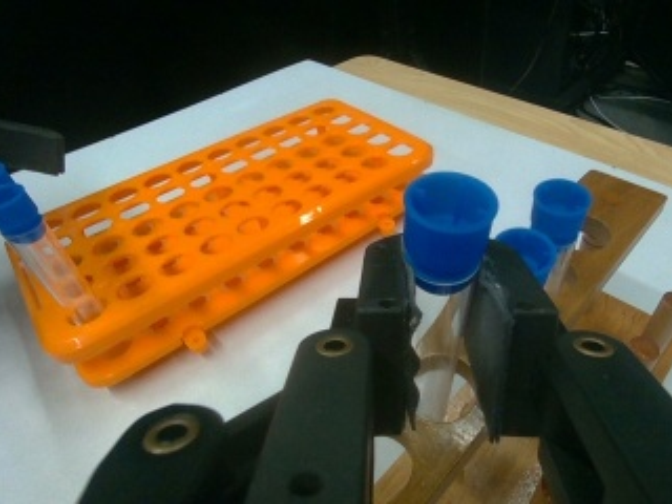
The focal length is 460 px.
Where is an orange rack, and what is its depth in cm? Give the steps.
Position in the image: (187, 240)
Edges: (32, 320), (432, 155)
Span in pixels = sqrt((432 - 32)**2 + (320 - 155)**2) = 433 px
Real span ~ 23.7 cm
Depth = focal length * real span / span in pixels = 460 * 23.7 / 433 = 25.2 cm
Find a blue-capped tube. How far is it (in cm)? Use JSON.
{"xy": [450, 200], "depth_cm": 7.2}
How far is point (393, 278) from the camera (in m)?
0.078
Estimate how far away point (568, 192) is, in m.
0.136
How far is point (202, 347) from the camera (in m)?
0.239
